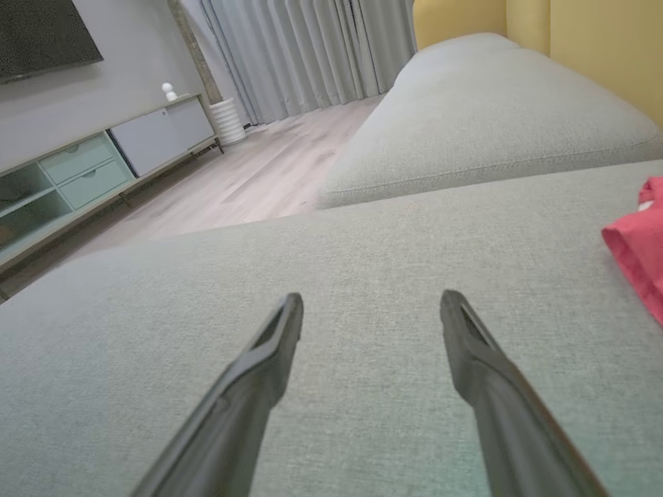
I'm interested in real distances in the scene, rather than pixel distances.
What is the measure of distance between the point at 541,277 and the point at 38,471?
0.327m

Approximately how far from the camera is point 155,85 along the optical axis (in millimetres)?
2943

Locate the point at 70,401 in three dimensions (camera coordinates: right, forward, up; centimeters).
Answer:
(-18.3, 24.3, -10.8)

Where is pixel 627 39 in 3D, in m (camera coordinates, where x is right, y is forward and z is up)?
(0.532, 0.569, 0.381)

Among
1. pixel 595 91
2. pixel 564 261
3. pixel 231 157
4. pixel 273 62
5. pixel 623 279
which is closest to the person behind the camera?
pixel 623 279

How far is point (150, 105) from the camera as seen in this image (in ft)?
9.440

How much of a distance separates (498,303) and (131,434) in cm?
22.8

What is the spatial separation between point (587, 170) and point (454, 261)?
217 mm

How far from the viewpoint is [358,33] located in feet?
10.633

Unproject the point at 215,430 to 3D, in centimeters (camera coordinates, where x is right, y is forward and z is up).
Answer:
(-2.1, 6.2, -3.4)

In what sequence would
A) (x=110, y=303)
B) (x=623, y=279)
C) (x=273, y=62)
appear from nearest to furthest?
(x=623, y=279) < (x=110, y=303) < (x=273, y=62)

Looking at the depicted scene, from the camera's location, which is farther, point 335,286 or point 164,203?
point 164,203

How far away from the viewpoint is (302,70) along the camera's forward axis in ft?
11.775

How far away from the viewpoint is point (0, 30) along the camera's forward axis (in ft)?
6.442

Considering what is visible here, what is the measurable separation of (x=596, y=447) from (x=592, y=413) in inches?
0.56

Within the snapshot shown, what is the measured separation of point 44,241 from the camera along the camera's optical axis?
179.5cm

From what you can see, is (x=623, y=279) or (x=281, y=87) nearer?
(x=623, y=279)

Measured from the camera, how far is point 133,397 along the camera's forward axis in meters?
0.223

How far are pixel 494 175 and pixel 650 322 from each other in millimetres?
364

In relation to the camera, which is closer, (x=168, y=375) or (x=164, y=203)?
(x=168, y=375)

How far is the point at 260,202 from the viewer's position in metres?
1.720

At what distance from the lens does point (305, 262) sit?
11.61 inches

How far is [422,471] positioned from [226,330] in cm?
16.7
